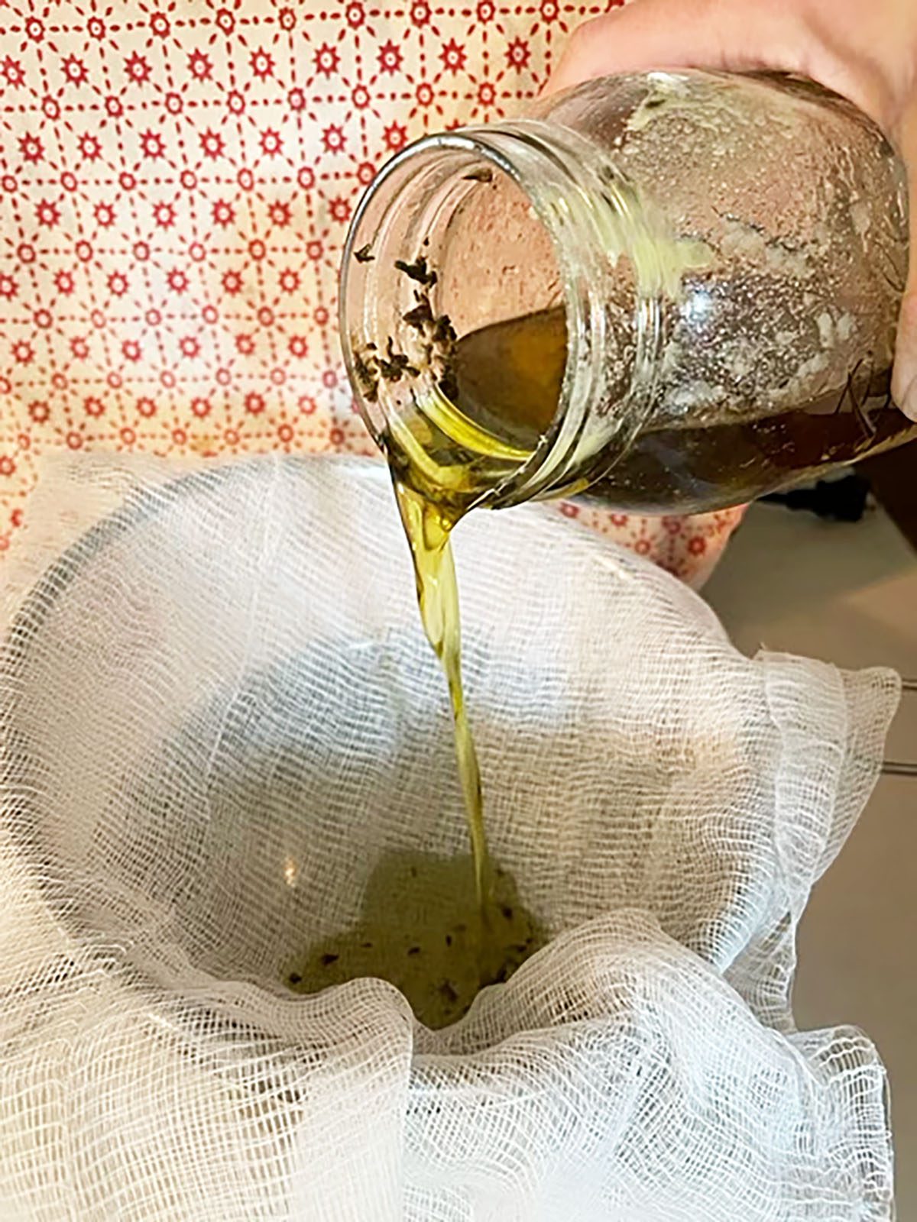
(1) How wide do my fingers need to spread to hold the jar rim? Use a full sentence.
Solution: For the jar rim, the width is 2.6 in.
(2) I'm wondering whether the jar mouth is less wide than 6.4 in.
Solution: yep
